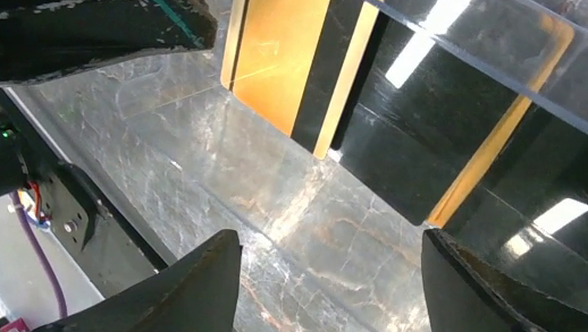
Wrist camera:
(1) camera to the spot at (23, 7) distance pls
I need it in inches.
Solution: Maybe 5.8 inches.
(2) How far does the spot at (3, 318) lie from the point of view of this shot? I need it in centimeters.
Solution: Approximately 75.9 centimeters.
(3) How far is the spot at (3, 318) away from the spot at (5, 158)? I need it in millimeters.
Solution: They're about 464 millimeters apart.
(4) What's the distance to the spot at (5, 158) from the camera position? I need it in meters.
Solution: I'd estimate 0.413 meters.
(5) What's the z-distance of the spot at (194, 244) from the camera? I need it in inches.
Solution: About 13.0 inches.
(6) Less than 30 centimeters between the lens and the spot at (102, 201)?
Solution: no
